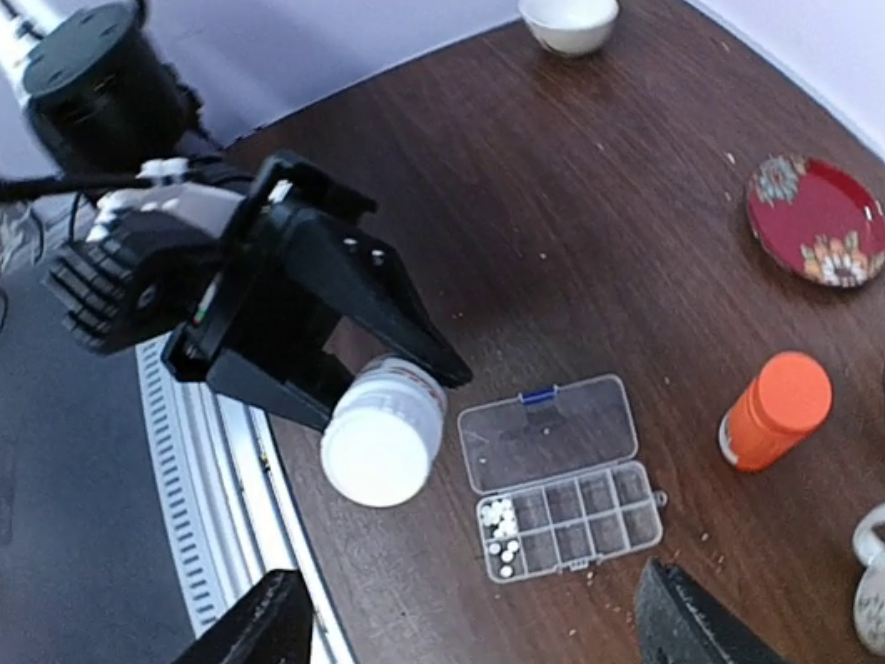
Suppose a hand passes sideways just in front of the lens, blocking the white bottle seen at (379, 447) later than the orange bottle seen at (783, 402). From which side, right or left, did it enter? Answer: right
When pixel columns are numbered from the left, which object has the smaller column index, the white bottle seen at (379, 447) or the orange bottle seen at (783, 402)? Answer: the white bottle
